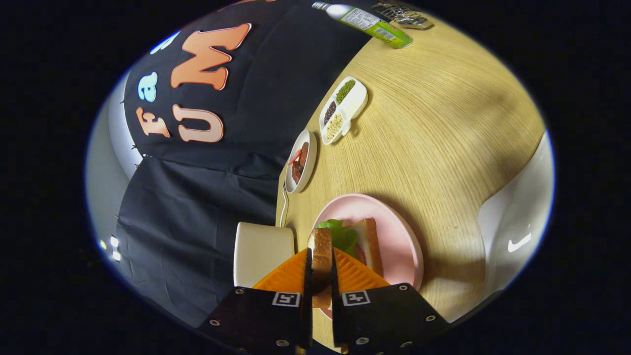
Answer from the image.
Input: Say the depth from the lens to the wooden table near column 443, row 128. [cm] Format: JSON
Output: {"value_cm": 11.4}
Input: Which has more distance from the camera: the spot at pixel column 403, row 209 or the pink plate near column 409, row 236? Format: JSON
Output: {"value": "spot at pixel column 403, row 209"}
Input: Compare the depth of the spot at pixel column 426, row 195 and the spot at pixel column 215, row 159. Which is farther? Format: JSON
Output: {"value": "spot at pixel column 215, row 159"}
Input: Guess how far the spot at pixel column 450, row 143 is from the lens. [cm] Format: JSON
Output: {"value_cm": 10.7}
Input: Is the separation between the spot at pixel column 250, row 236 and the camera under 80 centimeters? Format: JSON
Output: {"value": true}
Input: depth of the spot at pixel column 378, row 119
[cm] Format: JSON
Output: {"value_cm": 21.0}
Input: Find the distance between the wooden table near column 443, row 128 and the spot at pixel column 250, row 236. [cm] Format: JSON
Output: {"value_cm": 41.2}
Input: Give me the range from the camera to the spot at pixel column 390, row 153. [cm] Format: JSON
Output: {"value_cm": 18.0}
